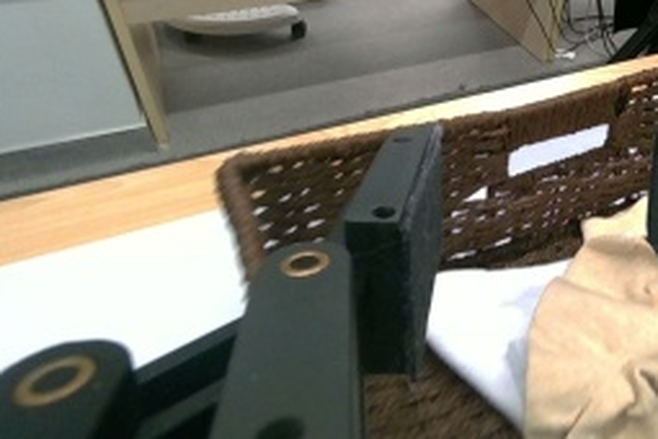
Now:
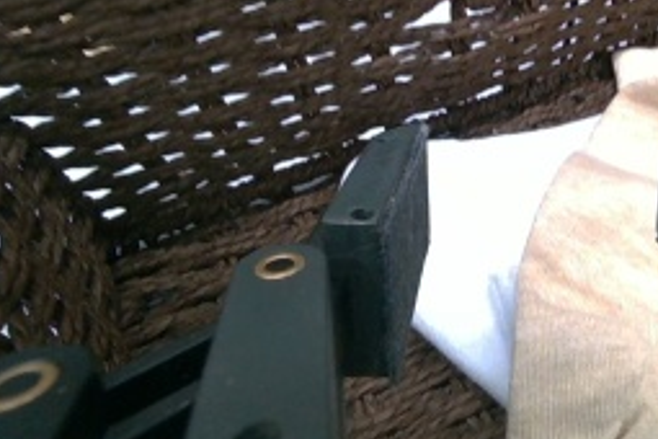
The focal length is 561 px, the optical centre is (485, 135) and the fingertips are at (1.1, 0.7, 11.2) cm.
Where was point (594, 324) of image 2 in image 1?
[567, 360]
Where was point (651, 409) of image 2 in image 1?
[594, 400]
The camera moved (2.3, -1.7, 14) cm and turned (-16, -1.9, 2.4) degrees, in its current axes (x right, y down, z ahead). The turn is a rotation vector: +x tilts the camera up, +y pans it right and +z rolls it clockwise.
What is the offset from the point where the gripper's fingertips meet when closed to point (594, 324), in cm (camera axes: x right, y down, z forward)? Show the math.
Match in image 1: (567, 360)
Lens distortion: small
With the camera's turn undone = (567, 360) rotated by (16, 1.9, -2.4) degrees = (586, 190)
Shift in y = 190 - 324 = -134 px
Pixels from centre = 190 - 135 = 55 px
Depth = (focal length * move down - pixels from centre * move ahead) / shift = (561 * (-1.7) - 55 * 14) / (-134) = (-953.7 - 770) / (-134) = -1723.7 / (-134) = 12.9 cm
Right of the camera = (x - centre x) * depth / focal length = (594 - 485) * 12.9 / 561 = 2.5 cm
Down from the camera = (y - centre y) * depth / focal length = (324 - 135) * 12.9 / 561 = 4.3 cm
From the fingertips = (right, down, depth) - fingertips = (2.5, 4.3, 12.9) - (1.1, 0.7, 11.2) = (1.4, 3.6, 1.7) cm
If I closed now, would that point be between the fingertips? no
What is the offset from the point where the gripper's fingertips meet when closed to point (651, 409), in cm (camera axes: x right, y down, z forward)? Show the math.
Match in image 1: (594, 400)
Lens distortion: small
With the camera's turn undone = (594, 400) rotated by (16, 1.9, -2.4) degrees = (611, 223)
Shift in y = 223 - 409 = -186 px
Pixels from centre = 223 - 135 = 88 px
Depth = (focal length * move down - pixels from centre * move ahead) / shift = (561 * (-1.7) - 88 * 14) / (-186) = (-953.7 - 1232) / (-186) = -2185.7 / (-186) = 11.8 cm
Right of the camera = (x - centre x) * depth / focal length = (651 - 485) * 11.8 / 561 = 3.5 cm
Down from the camera = (y - centre y) * depth / focal length = (409 - 135) * 11.8 / 561 = 5.8 cm
From the fingertips = (right, down, depth) - fingertips = (3.5, 5.8, 11.8) - (1.1, 0.7, 11.2) = (2.4, 5.1, 0.6) cm
If I closed now, would that point be between the fingertips? no
